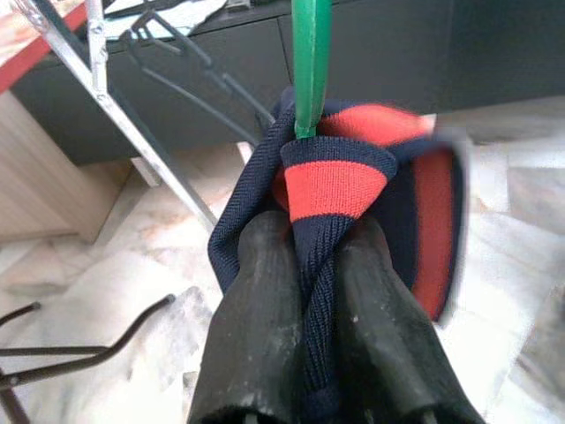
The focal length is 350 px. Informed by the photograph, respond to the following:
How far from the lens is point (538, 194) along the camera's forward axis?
0.92m

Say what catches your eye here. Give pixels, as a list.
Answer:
- green hanger [310, 62]

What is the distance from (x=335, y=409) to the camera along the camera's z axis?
6.4 cm

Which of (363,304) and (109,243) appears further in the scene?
(109,243)

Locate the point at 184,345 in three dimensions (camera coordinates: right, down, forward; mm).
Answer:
(-252, 339, 897)

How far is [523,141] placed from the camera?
1.04 m

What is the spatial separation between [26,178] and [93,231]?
0.28 metres

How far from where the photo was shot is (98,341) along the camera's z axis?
3.165ft

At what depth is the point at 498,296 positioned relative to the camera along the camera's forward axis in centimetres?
79.1

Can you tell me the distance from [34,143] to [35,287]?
48.0 cm

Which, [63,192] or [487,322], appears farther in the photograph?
[63,192]

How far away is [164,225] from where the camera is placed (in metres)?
1.20

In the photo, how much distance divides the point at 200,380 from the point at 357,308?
2.9 centimetres

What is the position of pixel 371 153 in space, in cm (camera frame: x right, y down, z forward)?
(1.8, -1.2, 7.4)

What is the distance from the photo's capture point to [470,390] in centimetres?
68.7

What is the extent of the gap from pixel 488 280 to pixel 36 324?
1259 mm

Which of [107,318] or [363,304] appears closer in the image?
[363,304]

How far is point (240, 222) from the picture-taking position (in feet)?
0.32
